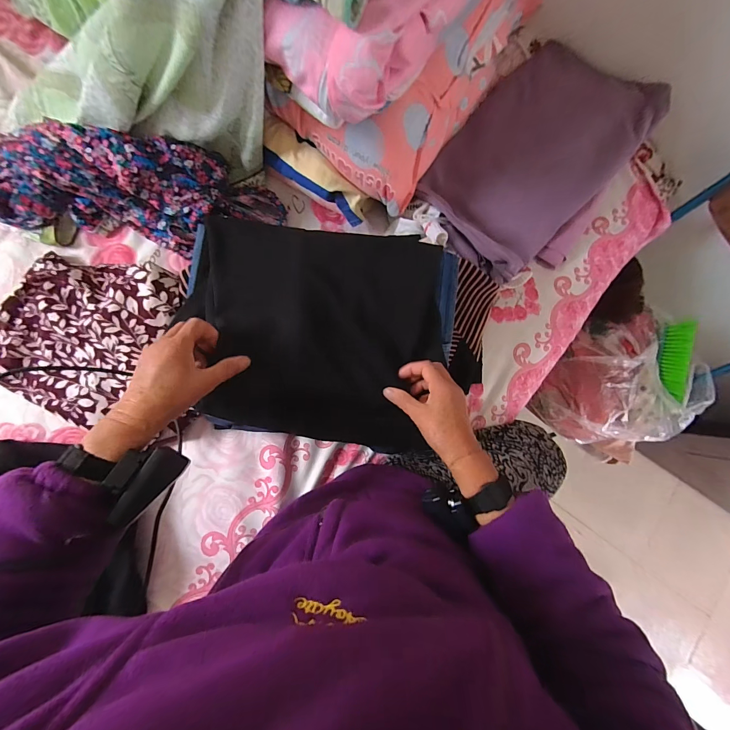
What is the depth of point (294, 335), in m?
0.394
